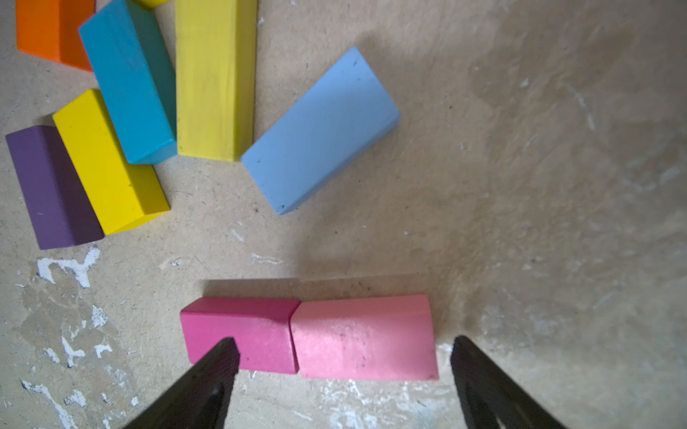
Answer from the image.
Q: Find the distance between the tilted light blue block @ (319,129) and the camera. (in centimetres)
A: 9.3 cm.
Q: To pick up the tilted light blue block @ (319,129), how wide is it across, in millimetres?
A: 30 mm.
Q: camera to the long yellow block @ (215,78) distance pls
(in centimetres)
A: 9.9 cm.
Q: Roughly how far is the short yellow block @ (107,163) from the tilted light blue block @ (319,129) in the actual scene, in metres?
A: 0.107 m.
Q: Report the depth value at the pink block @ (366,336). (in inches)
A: 4.0 in.
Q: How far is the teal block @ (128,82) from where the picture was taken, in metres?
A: 0.107 m.
